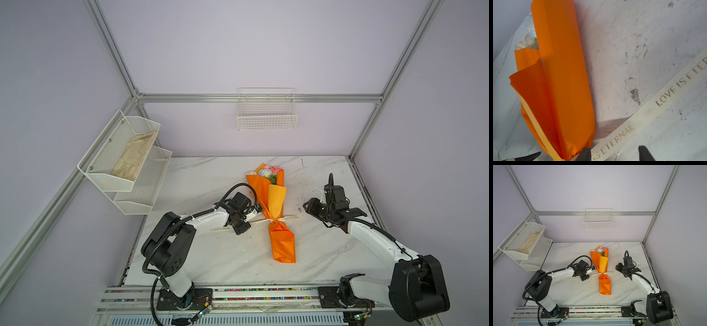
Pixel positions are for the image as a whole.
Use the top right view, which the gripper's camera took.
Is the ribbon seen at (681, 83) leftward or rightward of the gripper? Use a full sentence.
To bring the tool in line with the ribbon seen at (681, 83), nudge it right.

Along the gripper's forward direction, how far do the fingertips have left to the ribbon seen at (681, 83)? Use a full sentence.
Measured along the approach axis, the fingertips are short of the ribbon seen at (681, 83) by 0.084 metres.

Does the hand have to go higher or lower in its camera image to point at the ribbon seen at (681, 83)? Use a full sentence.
To be aimed dead at the ribbon seen at (681, 83), I should move in my camera view up.

